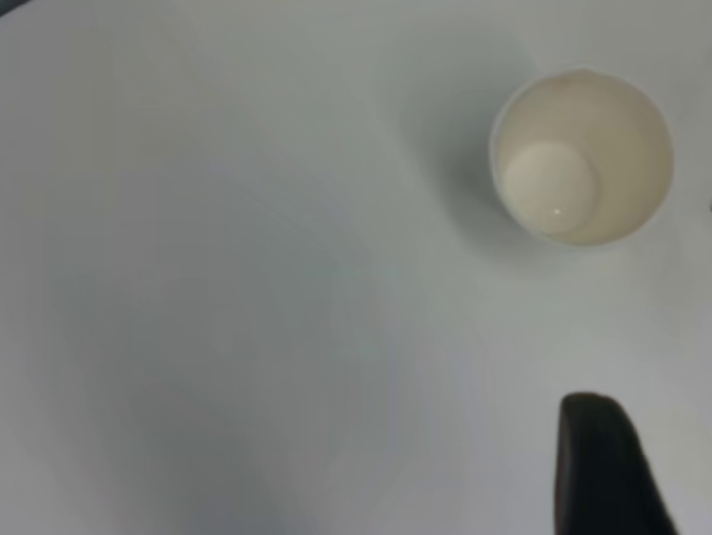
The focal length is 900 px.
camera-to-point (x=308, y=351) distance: 543 mm
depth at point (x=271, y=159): 550 mm
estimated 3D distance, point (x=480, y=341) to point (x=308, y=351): 103 mm
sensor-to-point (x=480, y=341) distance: 538 mm
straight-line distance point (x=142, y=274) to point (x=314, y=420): 134 mm
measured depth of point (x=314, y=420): 540 mm
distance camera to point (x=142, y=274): 550 mm
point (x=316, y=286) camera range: 545 mm
